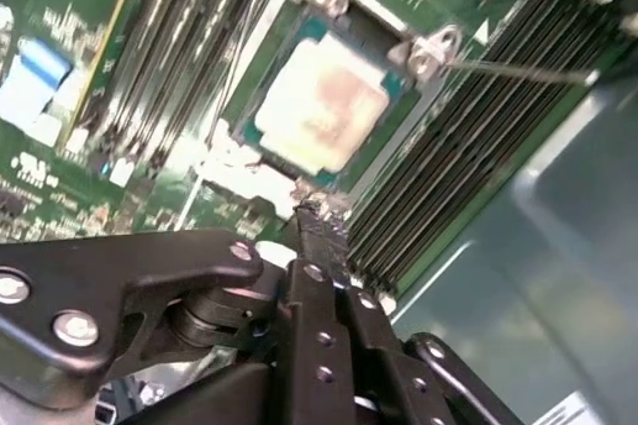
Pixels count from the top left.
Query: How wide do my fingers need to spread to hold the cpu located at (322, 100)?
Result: 4.3 centimeters
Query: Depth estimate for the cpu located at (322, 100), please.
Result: 19.2 centimeters
